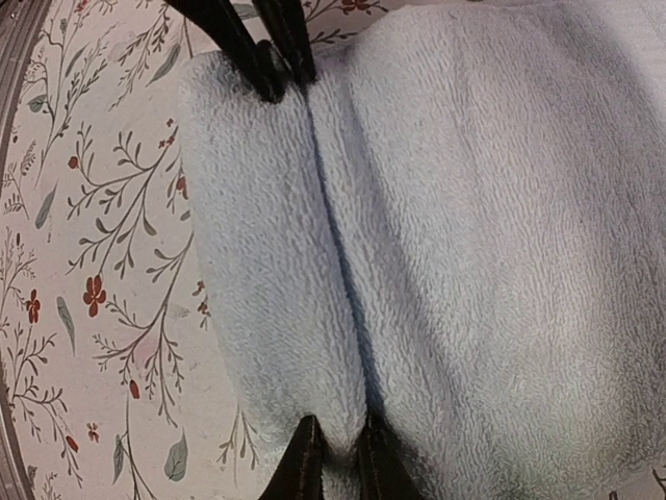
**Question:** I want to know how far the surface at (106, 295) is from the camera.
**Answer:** About 5.4 inches

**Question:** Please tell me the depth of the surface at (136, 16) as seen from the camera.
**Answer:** About 6.5 inches

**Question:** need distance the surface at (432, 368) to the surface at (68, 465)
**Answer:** About 7.9 inches

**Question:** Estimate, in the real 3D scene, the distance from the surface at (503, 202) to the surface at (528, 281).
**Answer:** About 0.9 inches

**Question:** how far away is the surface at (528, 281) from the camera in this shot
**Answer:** About 3.4 inches

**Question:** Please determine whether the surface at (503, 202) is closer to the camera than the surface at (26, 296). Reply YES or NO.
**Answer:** YES

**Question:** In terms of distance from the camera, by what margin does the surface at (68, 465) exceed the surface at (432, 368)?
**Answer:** About 1.7 inches

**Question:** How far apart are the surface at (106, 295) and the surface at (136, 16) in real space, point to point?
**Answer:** About 6.6 inches

